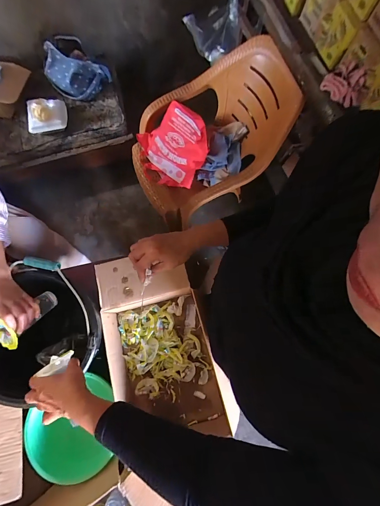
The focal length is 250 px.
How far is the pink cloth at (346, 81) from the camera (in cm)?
79.8
